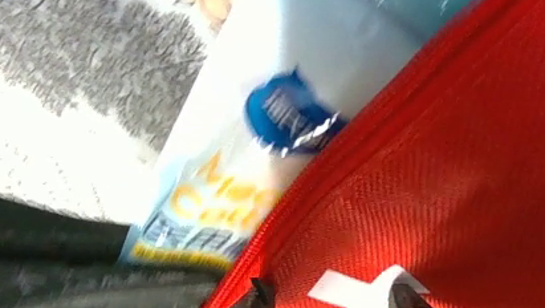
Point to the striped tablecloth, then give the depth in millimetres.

Not in the image

